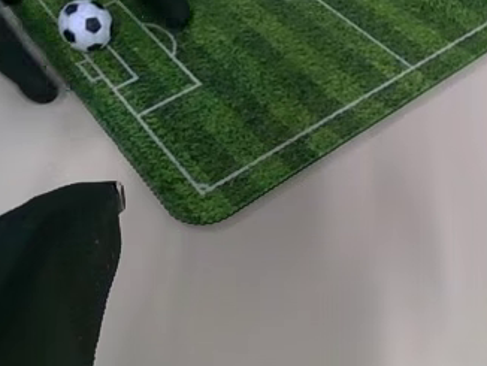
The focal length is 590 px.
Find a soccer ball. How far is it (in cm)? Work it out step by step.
Location: (85, 23)
Opposite edges: (59, 25), (111, 25)
Span in the image = 111 − 59 = 52 px
Physical span ≈ 2.2 cm
Depth = focal length × physical span / span in the image = 590 × 2.2 / 52 = 25.0 cm
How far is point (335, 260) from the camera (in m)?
0.191
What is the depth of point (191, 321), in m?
0.179
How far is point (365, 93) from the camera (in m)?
0.239
